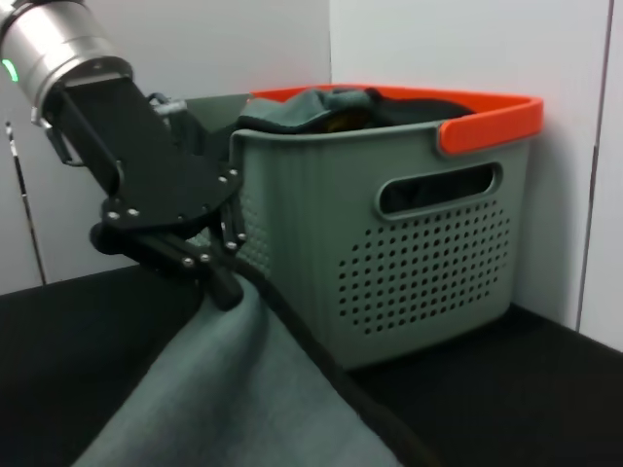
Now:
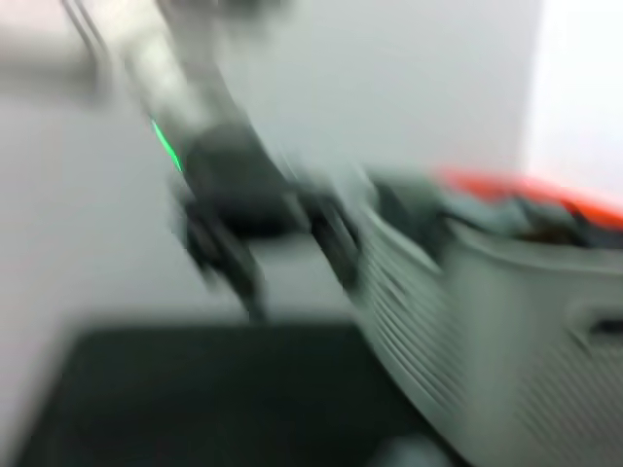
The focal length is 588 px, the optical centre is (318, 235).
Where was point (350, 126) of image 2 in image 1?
[148, 68]
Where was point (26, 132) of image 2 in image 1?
out of view
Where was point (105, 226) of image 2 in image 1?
out of view
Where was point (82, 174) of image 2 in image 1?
out of view
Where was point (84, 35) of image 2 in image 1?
out of view
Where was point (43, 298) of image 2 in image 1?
out of view
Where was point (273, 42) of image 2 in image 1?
out of view
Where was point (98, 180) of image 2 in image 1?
out of view
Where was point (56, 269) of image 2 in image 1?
out of view
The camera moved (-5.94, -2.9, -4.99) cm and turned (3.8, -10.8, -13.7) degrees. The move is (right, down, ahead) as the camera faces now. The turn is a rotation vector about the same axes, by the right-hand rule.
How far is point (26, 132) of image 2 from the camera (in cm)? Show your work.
In image 1: out of view, so can't triangulate
Estimated depth ~ 65.4 cm
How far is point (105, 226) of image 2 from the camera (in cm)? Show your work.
In image 1: out of view, so can't triangulate
Estimated depth ~ 70.2 cm
